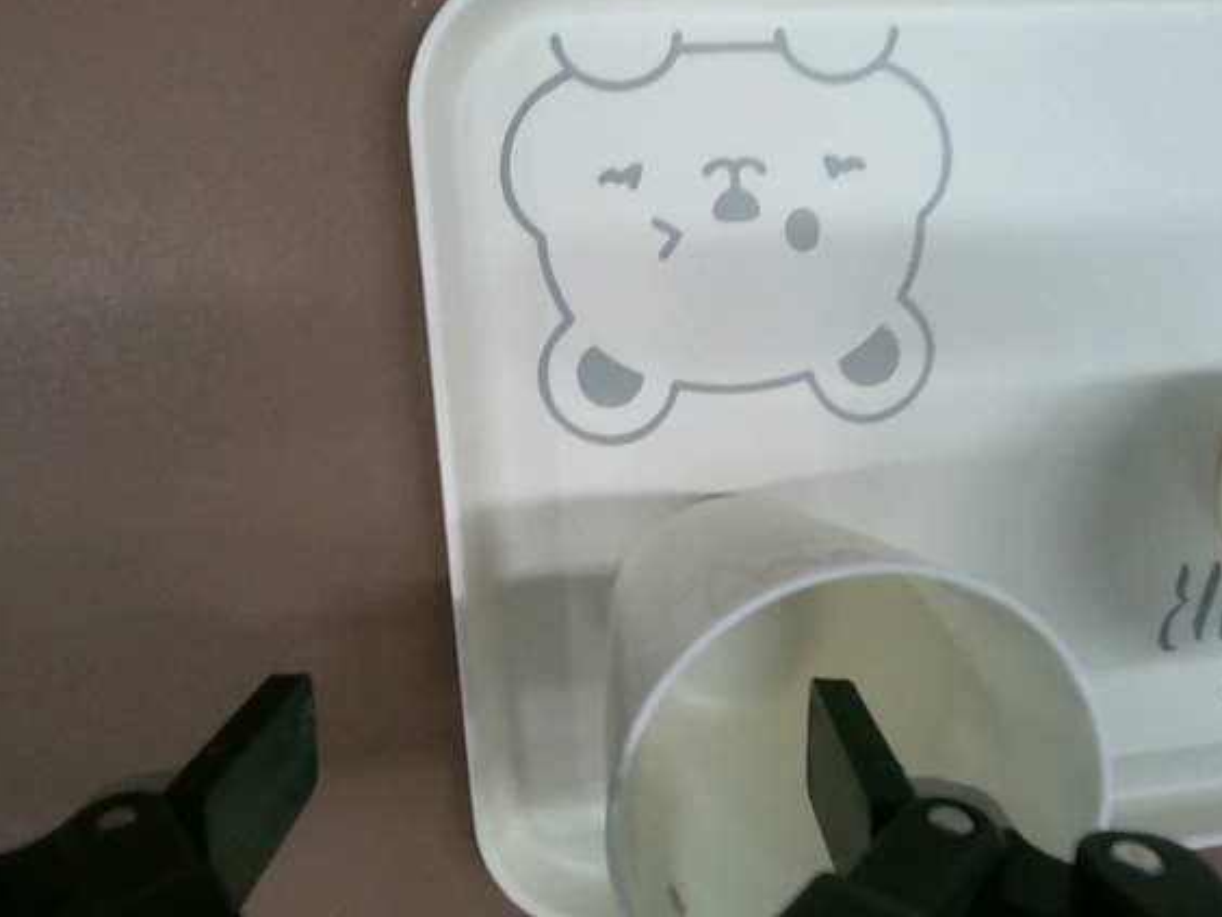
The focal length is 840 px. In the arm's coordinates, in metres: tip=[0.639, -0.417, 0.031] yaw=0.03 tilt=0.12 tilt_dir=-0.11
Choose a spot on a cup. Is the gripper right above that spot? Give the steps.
Cup: pixel (748, 601)
Going straight down, the gripper lands at: (552, 655)
Gap right in the image ≈ 0.028 m
Gap up in the image ≈ 0.034 m
Image right, in the arm's axes = (cos(yaw), sin(yaw)) = (cos(0.03), sin(0.03)) = (1.000, 0.030)
Image up, in the arm's axes = (-sin(yaw), cos(yaw)) = (-0.030, 1.000)
Move = gap right * image right + gap up * image up = 0.028 * (1.000, 0.030) + 0.034 * (-0.030, 1.000) = (0.027, 0.035) m
Goal = tip + move = (0.639, -0.417) + (0.027, 0.035) = (0.666, -0.382) m
Distance to move = sqrt(0.027^2 + 0.035^2) = 0.044 m
Lined up (within 0.02 m)? 0.044 >= 0.02, so no
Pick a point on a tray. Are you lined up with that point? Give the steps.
Tray: pixel (902, 243)
Going straight down, the gripper lands at: (552, 655)
Gap right in the image ≈ 0.084 m
Gap up in the image ≈ 0.095 m
Image right, in the arm's axes = (cos(yaw), sin(yaw)) = (cos(0.03), sin(0.03)) = (1.000, 0.030)
Image up, in the arm's axes = (-sin(yaw), cos(yaw)) = (-0.030, 1.000)
Move = gap right * image right + gap up * image up = 0.084 * (1.000, 0.030) + 0.095 * (-0.030, 1.000) = (0.081, 0.098) m
Goal = tip + move = (0.639, -0.417) + (0.081, 0.098) = (0.720, -0.319) m
Distance to move = sqrt(0.081^2 + 0.098^2) = 0.127 m
Lined up (within 0.02 m)? 0.127 >= 0.02, so no
